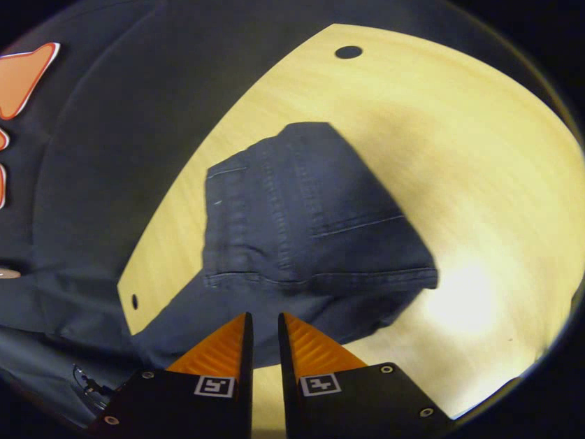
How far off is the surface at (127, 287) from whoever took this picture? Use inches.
25.1in.
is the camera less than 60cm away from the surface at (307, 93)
Yes.
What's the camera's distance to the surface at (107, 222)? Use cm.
46.3cm.
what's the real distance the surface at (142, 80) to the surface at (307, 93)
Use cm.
33.0cm.
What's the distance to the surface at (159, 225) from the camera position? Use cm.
55.5cm.
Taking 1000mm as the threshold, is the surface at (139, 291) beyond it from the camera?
No.
